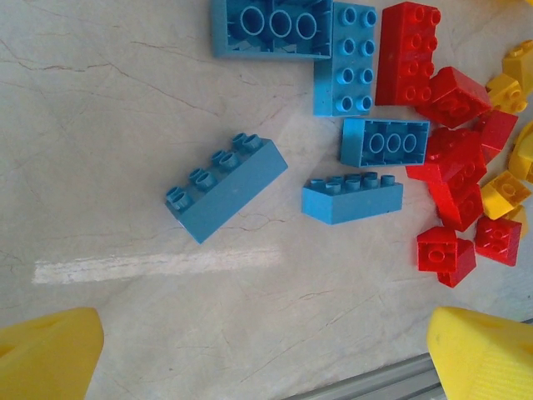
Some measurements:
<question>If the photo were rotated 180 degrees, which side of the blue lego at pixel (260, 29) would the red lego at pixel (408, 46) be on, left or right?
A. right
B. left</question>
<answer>B. left</answer>
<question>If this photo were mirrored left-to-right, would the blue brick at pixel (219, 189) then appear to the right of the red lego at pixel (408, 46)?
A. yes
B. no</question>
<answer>A. yes</answer>
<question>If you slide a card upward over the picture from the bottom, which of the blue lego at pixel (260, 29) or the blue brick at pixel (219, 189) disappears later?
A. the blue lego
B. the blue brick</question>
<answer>A. the blue lego</answer>
